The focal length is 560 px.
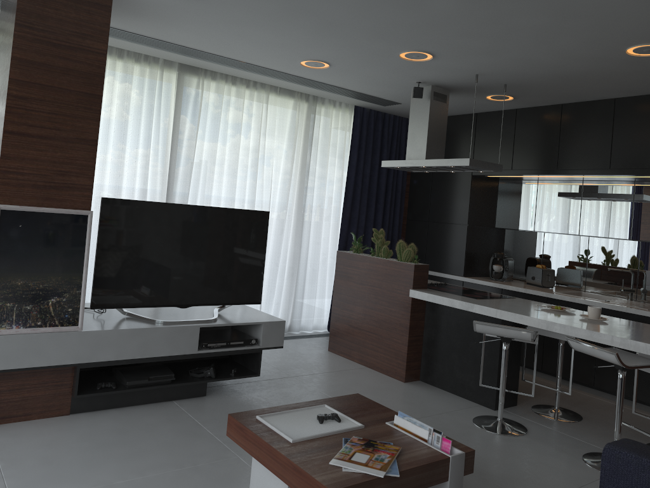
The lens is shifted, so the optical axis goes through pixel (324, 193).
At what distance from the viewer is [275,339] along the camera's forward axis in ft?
13.4

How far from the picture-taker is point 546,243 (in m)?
6.05

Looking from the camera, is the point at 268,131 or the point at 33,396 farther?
the point at 268,131

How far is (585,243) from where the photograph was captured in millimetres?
5713

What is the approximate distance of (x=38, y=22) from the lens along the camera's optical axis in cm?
314

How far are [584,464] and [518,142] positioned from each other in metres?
3.22

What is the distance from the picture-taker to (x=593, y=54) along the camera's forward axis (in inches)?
150

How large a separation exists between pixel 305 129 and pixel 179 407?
3.31 metres

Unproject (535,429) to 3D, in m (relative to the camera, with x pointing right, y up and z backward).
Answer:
(1.41, -1.58, -3.76)

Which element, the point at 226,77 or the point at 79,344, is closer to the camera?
the point at 79,344

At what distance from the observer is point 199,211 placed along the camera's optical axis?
3914mm

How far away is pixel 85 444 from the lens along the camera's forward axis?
2936mm

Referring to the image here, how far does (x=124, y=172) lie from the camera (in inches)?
196

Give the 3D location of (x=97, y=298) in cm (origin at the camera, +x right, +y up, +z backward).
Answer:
(-143, -65, -352)

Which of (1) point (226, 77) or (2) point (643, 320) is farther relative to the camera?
(1) point (226, 77)

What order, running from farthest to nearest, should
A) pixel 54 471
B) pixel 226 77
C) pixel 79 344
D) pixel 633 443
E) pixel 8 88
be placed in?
pixel 226 77 → pixel 79 344 → pixel 8 88 → pixel 54 471 → pixel 633 443

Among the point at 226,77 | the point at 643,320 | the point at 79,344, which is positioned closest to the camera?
the point at 79,344

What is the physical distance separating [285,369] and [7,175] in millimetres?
2618

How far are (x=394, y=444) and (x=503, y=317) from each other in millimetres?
1692

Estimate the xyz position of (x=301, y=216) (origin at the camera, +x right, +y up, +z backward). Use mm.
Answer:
(-248, -247, -5998)

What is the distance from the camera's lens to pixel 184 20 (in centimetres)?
386

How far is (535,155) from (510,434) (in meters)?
2.84

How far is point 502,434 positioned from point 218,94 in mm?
3755
